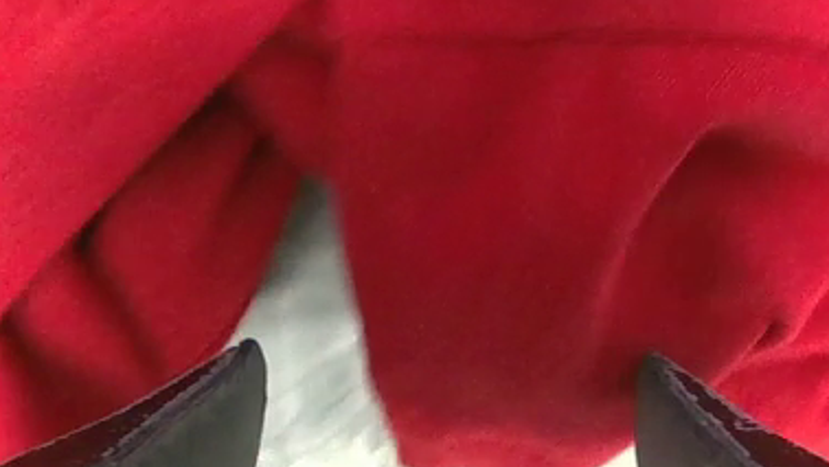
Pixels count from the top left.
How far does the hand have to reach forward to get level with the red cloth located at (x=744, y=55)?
1.5 centimetres
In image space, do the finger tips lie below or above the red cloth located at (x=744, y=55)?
Below
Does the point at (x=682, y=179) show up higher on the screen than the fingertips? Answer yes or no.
Yes
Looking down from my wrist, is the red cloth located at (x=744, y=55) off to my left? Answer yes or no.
No
